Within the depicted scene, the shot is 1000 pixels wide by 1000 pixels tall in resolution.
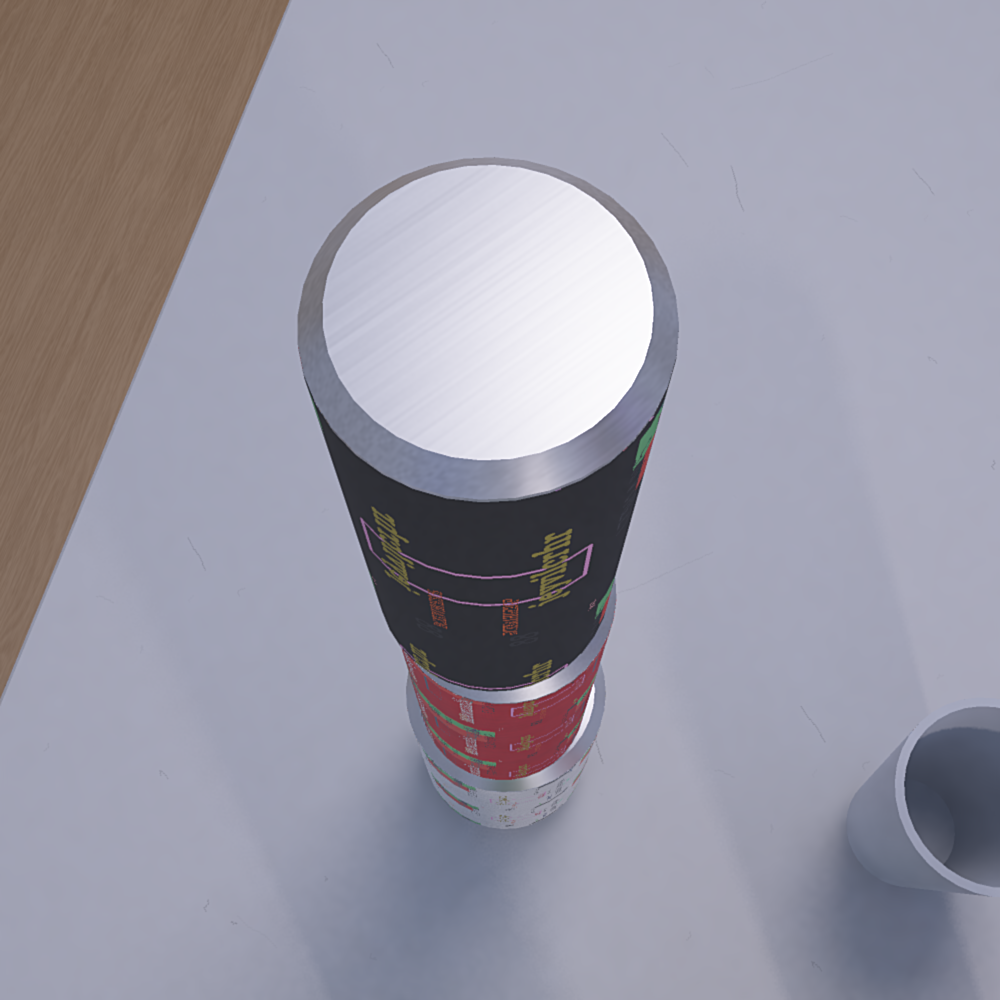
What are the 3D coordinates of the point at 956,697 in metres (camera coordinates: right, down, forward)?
(0.191, 0.083, 0.555)

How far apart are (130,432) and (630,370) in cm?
45.8

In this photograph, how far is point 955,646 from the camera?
56.2 cm

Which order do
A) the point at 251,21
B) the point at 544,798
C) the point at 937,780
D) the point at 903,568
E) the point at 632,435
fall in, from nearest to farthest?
the point at 632,435
the point at 544,798
the point at 937,780
the point at 903,568
the point at 251,21

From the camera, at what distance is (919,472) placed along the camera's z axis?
589mm

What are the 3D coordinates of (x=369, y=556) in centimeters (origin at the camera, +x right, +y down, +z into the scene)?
(-2.3, 1.0, 23.7)

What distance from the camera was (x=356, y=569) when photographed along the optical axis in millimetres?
575

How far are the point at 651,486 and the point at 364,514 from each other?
391 millimetres

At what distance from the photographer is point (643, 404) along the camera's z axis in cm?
17.8

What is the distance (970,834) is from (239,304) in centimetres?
39.1

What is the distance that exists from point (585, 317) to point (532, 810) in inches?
13.23

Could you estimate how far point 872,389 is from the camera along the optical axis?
0.60 metres

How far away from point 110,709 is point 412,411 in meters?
0.42

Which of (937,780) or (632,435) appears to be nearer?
(632,435)

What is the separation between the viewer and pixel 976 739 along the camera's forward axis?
479 mm

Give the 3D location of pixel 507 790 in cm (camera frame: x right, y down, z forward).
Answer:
(0.2, 9.3, 42.6)

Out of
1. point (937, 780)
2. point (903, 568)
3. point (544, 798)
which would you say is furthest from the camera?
point (903, 568)

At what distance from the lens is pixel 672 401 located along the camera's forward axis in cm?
60.1

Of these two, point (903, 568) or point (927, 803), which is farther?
point (903, 568)

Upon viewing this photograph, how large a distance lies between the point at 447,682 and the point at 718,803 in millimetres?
279

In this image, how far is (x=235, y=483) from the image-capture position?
23.15 inches

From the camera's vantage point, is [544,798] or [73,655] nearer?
[544,798]

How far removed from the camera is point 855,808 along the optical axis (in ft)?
1.70
